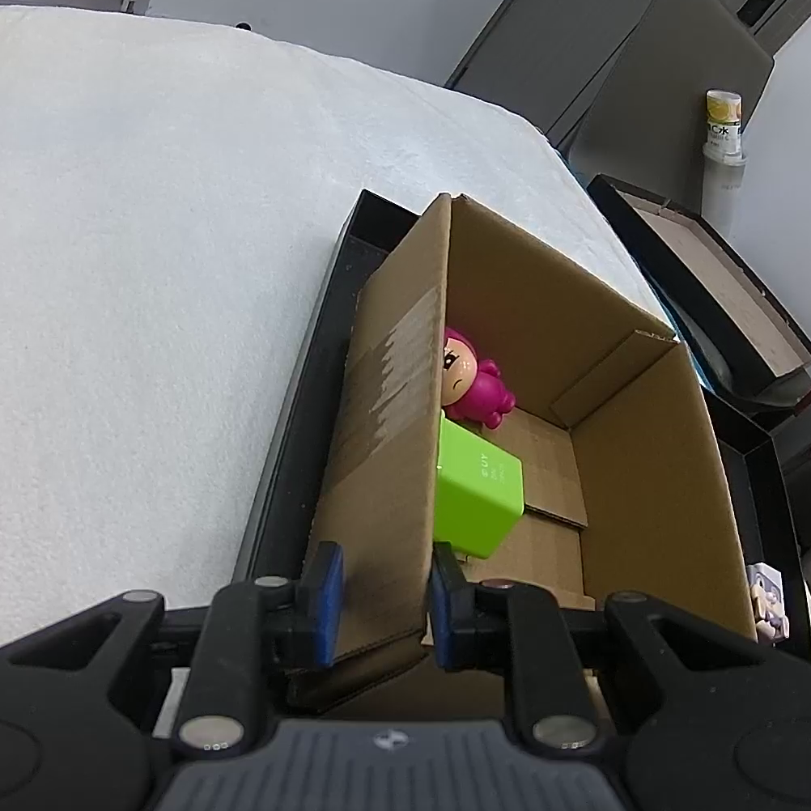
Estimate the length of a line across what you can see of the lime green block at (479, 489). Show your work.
Real size ≈ 4.8 cm
Opposite edges: (475, 556), (483, 438)
Size in the image = √((483 − 475)² + (556 − 438)²) = 118 px
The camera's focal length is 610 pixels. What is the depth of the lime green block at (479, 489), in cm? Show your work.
Depth = focal length × real size / size in the image = 610 × 4.8 / 118 = 24.8 cm
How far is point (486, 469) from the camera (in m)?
0.237
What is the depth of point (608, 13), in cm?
112.0
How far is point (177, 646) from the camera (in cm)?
8.7
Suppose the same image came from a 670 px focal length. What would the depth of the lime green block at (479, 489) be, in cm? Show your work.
Depth = focal length × real size / size in the image = 670 × 4.8 / 118 = 27.3 cm
